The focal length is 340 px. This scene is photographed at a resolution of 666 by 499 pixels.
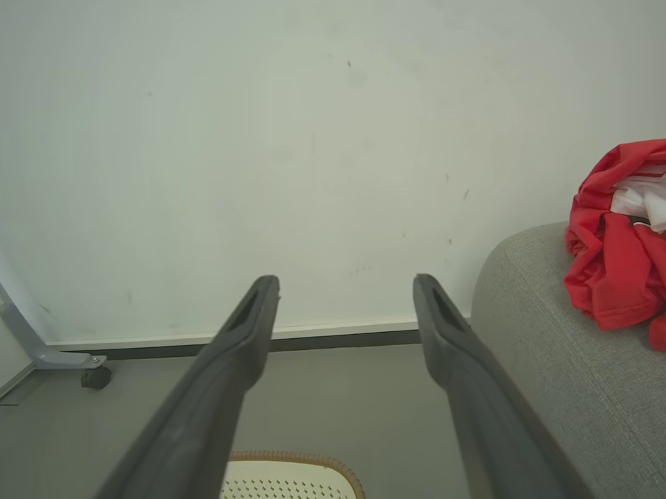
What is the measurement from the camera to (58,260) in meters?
0.833

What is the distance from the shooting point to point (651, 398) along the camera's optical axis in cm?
22.0

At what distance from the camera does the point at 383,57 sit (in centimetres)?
56.0

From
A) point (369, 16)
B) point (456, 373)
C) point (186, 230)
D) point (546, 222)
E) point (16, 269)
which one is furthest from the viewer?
point (16, 269)

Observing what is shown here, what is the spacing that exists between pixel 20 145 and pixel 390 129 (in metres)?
0.750

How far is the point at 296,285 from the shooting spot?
768 millimetres

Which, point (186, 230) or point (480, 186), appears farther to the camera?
point (186, 230)

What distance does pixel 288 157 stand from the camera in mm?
652

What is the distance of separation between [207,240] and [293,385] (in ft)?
1.236

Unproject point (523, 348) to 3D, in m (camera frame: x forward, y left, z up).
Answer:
(0.364, -0.221, -0.114)

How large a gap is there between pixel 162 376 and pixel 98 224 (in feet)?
1.318

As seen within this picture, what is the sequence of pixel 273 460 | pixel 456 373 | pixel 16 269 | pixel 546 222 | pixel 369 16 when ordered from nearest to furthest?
pixel 456 373, pixel 273 460, pixel 369 16, pixel 546 222, pixel 16 269

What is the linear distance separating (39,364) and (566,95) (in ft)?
4.260

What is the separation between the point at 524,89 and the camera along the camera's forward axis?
543 mm

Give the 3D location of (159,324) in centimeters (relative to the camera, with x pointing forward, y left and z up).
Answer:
(87.7, 44.6, -19.4)

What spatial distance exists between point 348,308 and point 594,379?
54.8cm

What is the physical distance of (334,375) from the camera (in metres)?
0.756

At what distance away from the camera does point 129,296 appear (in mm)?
850

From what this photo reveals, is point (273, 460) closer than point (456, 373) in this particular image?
No

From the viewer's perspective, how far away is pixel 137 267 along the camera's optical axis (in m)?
0.810

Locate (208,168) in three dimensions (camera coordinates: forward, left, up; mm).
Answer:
(684, 241, 156)

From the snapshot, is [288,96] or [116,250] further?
[116,250]

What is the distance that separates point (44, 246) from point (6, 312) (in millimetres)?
192
